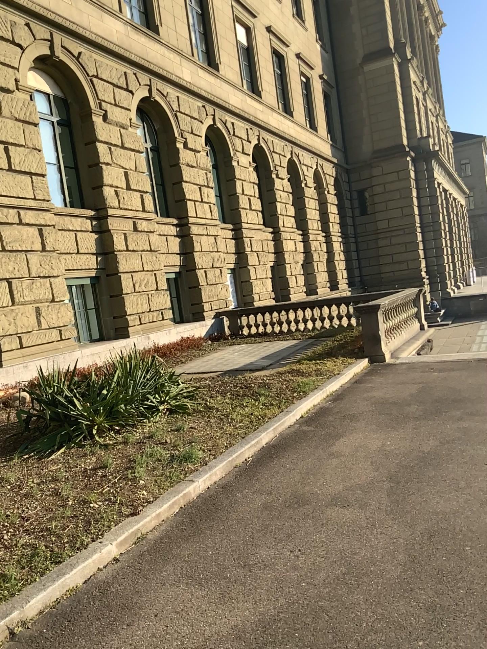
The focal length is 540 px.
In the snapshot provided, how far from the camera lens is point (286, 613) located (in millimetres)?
2557

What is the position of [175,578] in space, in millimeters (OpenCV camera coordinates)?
(-377, 1458, 3008)

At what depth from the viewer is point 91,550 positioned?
3.37 metres

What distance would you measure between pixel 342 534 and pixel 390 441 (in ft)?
5.89

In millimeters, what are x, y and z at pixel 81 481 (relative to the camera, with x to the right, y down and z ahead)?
(-1319, 1345, 4402)

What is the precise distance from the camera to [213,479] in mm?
4473

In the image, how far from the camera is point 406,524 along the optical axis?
3312 mm

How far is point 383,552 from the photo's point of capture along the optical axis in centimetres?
301

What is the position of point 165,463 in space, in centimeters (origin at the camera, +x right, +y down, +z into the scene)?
(-68, 128, 471)

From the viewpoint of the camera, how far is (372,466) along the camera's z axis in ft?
14.4

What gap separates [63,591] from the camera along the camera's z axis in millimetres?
2967

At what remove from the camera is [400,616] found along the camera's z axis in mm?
2453

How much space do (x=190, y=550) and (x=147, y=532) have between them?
1.41 feet

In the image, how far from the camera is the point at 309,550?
3.15 meters
